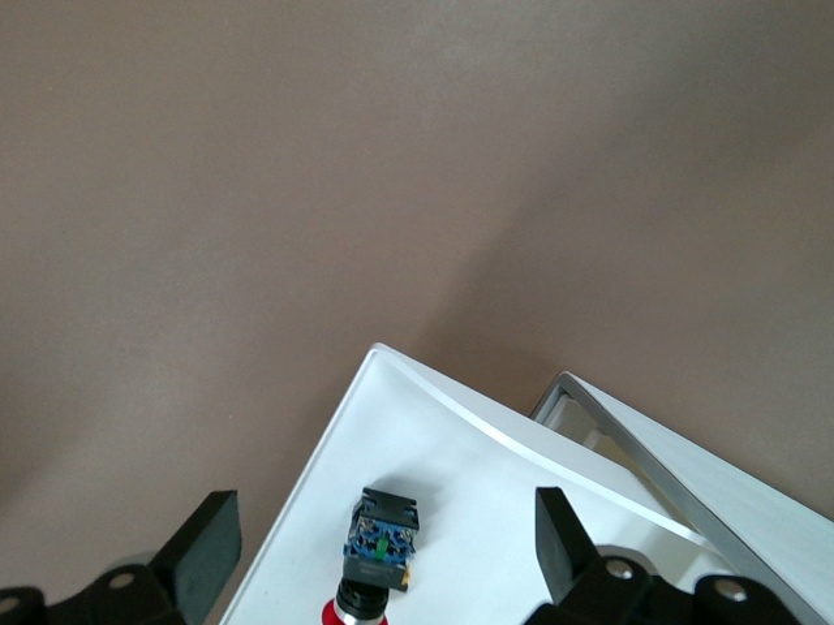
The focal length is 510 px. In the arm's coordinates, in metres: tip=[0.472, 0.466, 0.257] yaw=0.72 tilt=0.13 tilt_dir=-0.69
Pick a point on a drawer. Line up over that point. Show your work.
Drawer: at (458, 456)
Where the gripper would land: (393, 375)
Offset right in the picture ≈ 0.035 m
Offset up in the picture ≈ -0.051 m
Picture right, in the arm's axes = (cos(yaw), sin(yaw)) = (cos(0.72), sin(0.72)) = (0.752, 0.659)
Picture up, in the arm's axes = (-sin(yaw), cos(yaw)) = (-0.659, 0.752)
Move = offset right · picture right + offset up · picture up = 0.035 · (0.752, 0.659) + (-0.051) · (-0.659, 0.752) = (0.060, -0.015) m
New position = tip + move = (0.472, 0.466) + (0.060, -0.015) = (0.532, 0.451) m
Length of the move = √(0.060² + (-0.015)²) = 0.062 m
Lined up already (within 0.02 m)? 0.062 ≥ 0.02, so no
